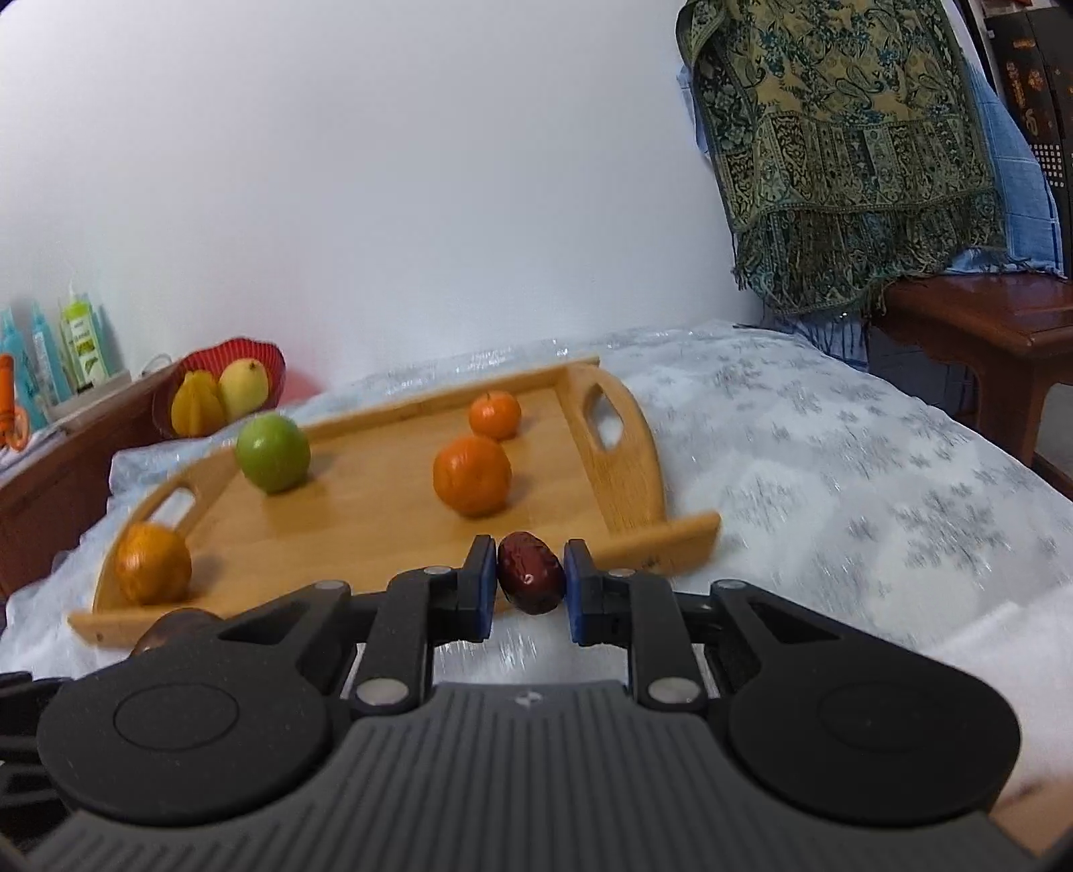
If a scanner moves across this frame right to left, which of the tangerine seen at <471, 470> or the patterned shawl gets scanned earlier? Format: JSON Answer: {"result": "the patterned shawl"}
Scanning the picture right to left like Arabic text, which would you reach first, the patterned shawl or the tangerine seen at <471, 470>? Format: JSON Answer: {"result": "the patterned shawl"}
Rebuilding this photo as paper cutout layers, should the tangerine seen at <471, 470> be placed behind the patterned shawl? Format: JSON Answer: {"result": "no"}
